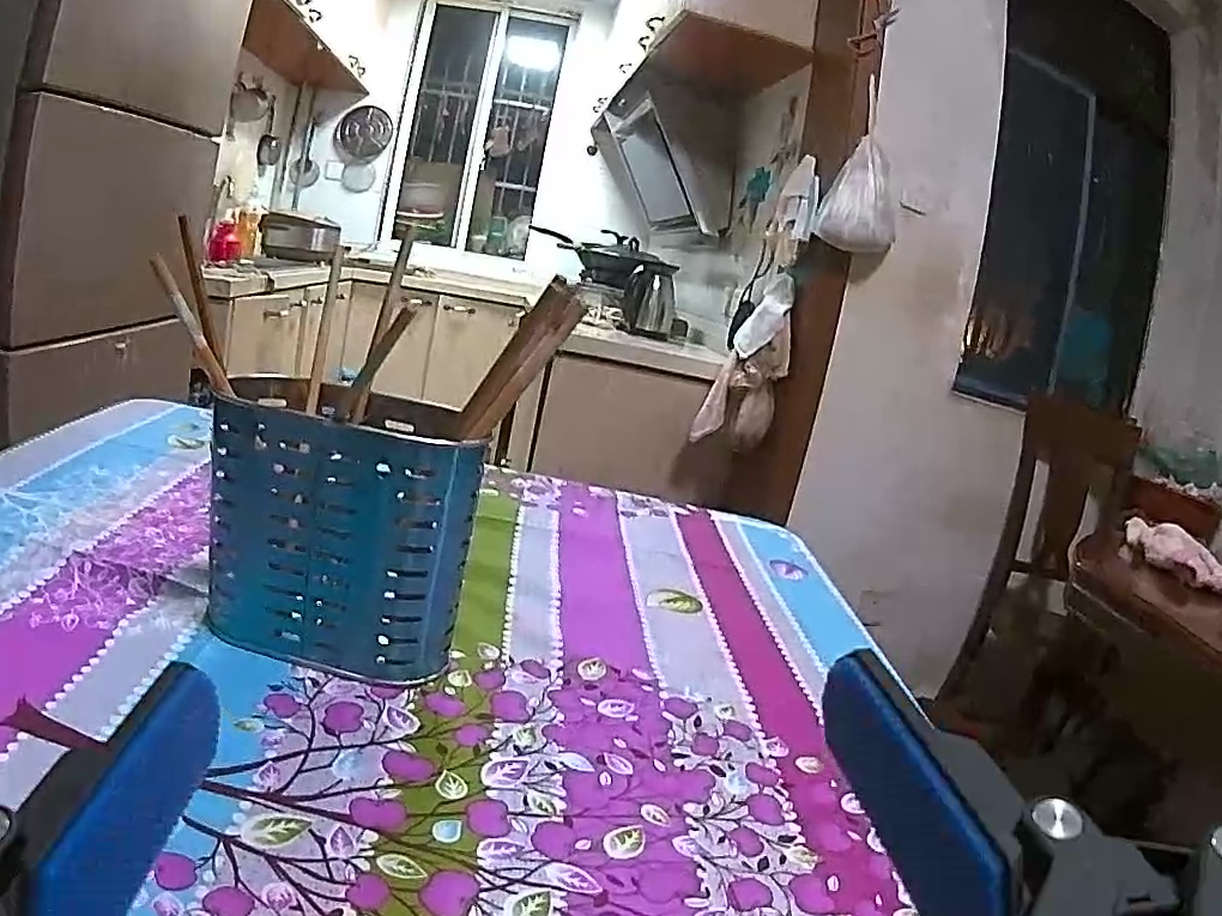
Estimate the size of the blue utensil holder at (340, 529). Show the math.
True size ≈ 13.9 cm
Opposite edges: (211, 508), (465, 555)
Size in the image = √((465 - 211)² + (555 - 508)²) = 258 px
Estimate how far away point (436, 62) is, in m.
3.326
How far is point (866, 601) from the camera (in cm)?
167.3
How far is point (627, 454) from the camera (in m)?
1.843
